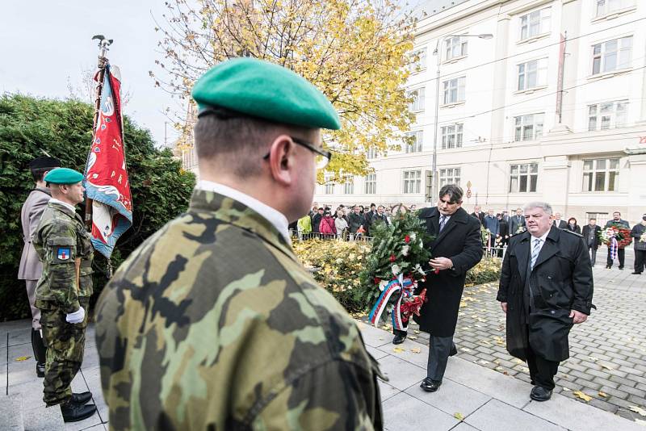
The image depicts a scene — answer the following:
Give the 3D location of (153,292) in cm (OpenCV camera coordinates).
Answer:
(-39, 18, 86)

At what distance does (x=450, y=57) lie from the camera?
3161 cm

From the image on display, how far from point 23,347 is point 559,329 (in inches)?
262

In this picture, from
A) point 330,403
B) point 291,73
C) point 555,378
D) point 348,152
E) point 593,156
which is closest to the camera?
point 330,403

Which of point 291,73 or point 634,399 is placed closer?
point 291,73

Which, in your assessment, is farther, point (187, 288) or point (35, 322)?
point (35, 322)

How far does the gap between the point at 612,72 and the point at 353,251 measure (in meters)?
24.6

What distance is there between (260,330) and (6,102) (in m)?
7.87

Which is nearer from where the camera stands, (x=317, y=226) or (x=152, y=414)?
(x=152, y=414)

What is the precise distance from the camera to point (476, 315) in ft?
24.7

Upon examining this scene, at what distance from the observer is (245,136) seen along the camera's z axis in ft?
3.18

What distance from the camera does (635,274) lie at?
12.4 meters

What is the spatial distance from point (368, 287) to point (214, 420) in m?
4.27

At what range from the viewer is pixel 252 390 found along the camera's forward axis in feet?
2.37

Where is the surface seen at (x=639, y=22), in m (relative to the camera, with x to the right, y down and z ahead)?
(19.04, -11.62, 22.22)

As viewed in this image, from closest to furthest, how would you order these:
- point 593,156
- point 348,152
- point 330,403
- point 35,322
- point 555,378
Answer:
1. point 330,403
2. point 35,322
3. point 555,378
4. point 348,152
5. point 593,156

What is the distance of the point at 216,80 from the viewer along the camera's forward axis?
993 millimetres

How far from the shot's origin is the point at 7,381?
4.09m

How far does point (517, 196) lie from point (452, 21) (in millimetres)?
15585

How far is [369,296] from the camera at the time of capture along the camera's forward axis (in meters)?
4.74

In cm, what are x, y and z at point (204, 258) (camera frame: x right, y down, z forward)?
(-27, 10, 84)

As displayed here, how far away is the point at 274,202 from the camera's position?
100cm

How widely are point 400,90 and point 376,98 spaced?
95 centimetres
